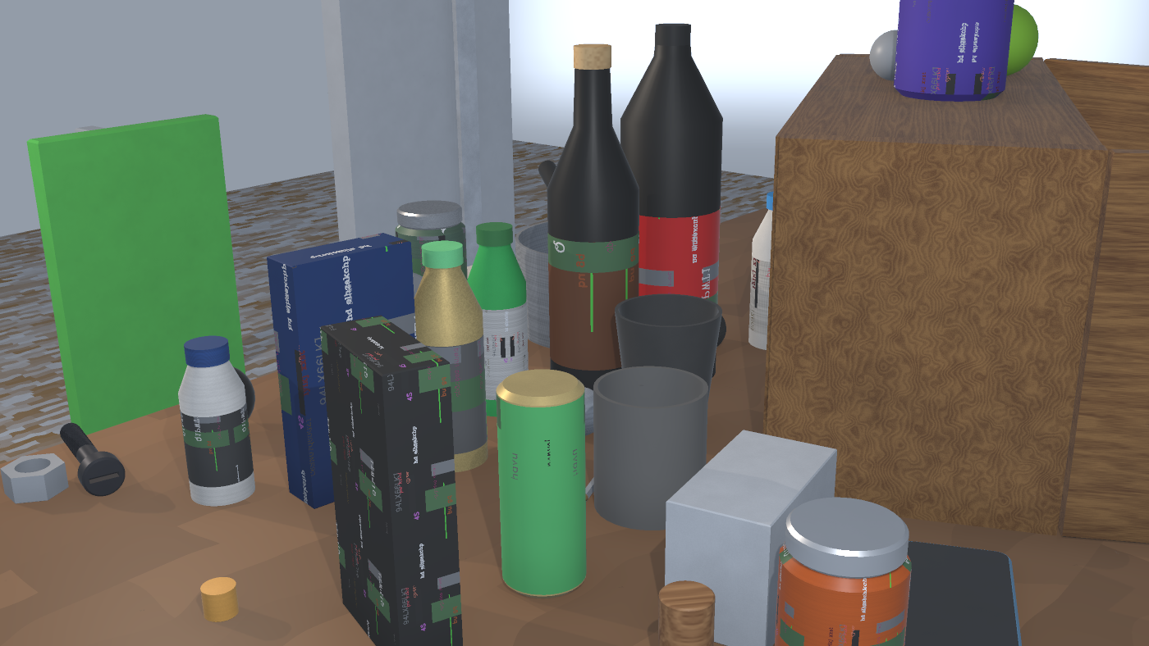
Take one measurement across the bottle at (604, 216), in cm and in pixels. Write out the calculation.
Actual size ~ 7.4 cm
Opposite edges: (547, 216), (638, 216)
Apparent size = 638 - 547 = 91 px
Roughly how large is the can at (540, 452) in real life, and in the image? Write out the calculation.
Actual size ~ 14.0 cm
Opposite edges: (540, 369), (542, 598)
Apparent size = sqrt((542 - 540)**2 + (598 - 369)**2) = 229 px
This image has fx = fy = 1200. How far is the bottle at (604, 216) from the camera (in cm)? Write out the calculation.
Distance from the camera = focal length * actual size / apparent size = 1200 * 7.4 / 91 = 97.6 cm
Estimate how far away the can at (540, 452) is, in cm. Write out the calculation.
Distance from the camera = focal length * actual size / apparent size = 1200 * 14.0 / 229 = 73.4 cm
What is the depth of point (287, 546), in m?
0.801
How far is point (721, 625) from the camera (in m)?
0.683
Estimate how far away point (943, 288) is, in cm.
77.4
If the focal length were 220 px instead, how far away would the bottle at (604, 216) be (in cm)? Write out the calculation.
Distance from the camera = focal length * actual size / apparent size = 220 * 7.4 / 91 = 17.9 cm
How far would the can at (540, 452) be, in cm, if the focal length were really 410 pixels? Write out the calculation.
Distance from the camera = focal length * actual size / apparent size = 410 * 14.0 / 229 = 25.1 cm
